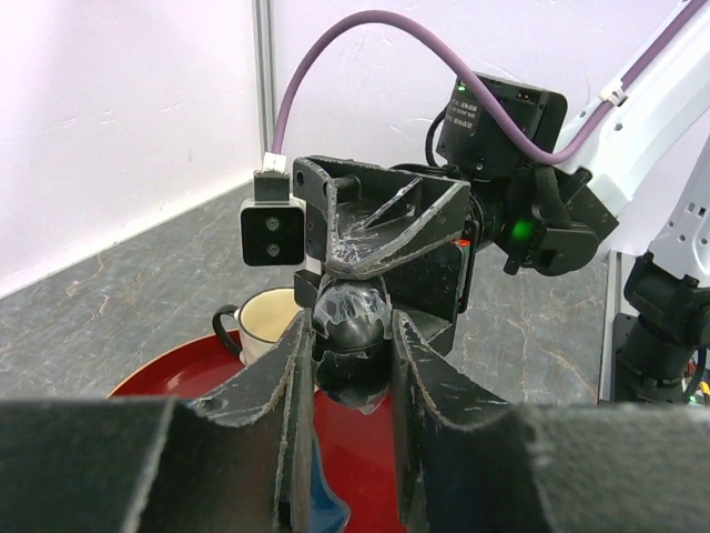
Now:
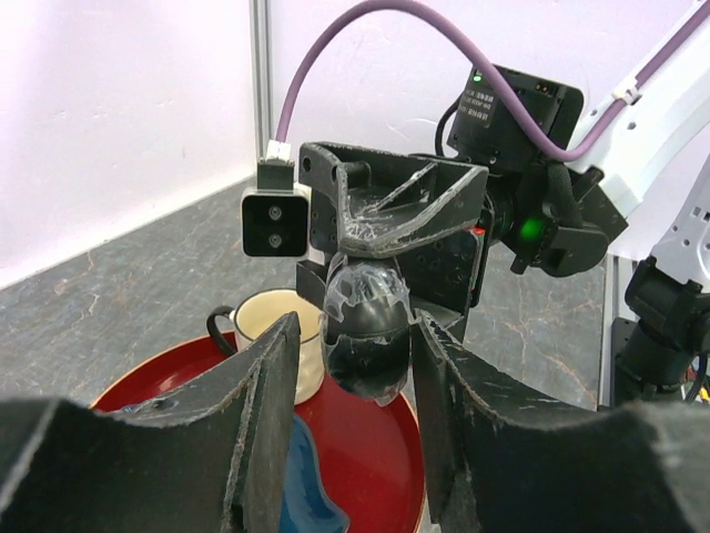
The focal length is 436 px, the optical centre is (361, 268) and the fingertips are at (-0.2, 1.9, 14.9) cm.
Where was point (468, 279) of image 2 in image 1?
[455, 288]
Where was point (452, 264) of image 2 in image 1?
[439, 274]
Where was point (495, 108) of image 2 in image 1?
[479, 116]
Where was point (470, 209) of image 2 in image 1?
[453, 223]
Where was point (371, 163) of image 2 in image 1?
[360, 177]
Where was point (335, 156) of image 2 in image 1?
[326, 171]
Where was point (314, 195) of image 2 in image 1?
[309, 207]
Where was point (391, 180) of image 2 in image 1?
[380, 193]
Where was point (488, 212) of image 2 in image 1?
[473, 223]
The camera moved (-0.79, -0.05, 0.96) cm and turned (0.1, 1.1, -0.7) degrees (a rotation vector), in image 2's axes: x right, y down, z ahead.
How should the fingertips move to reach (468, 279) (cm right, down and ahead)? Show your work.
Match in image 1: (455, 288)
Lens distortion: small
Without the rotation = (455, 288) rotated by (-0.1, -1.1, 0.7) degrees = (446, 290)
Disparity in x = 446 - 468 = -22 px
Pixels from centre = 446 - 361 = 85 px
Depth = (focal length * move right - pixels from centre * move ahead) / disparity = (436 * (-0.79) - 85 * 0.96) / (-22) = (-344.44 - 81.6) / (-22) = -426.04 / (-22) = 19.4 cm
Right of the camera = (x - centre x) * depth / focal length = (468 - 361) * 19.4 / 436 = 4.8 cm
Down from the camera = (y - centre y) * depth / focal length = (279 - 268) * 19.4 / 436 = 0.5 cm
From the fingertips = (right, down, depth) - fingertips = (4.8, 0.5, 19.4) - (-0.2, 1.9, 14.9) = (5.0, -1.4, 4.5) cm
Between the fingers? no
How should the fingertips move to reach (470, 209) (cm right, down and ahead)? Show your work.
Match in image 1: (453, 223)
Lens distortion: small
Without the rotation = (453, 223) rotated by (-0.1, -1.1, 0.7) degrees = (445, 225)
Disparity in x = 445 - 470 = -25 px
Pixels from centre = 445 - 361 = 84 px
Depth = (focal length * move right - pixels from centre * move ahead) / disparity = (436 * (-0.79) - 84 * 0.96) / (-25) = (-344.44 - 80.64) / (-25) = -425.08 / (-25) = 17.0 cm
Right of the camera = (x - centre x) * depth / focal length = (470 - 361) * 17.0 / 436 = 4.2 cm
Down from the camera = (y - centre y) * depth / focal length = (209 - 268) * 17.0 / 436 = -2.3 cm
From the fingertips = (right, down, depth) - fingertips = (4.2, -2.3, 17.0) - (-0.2, 1.9, 14.9) = (4.4, -4.2, 2.1) cm
Between the fingers? no
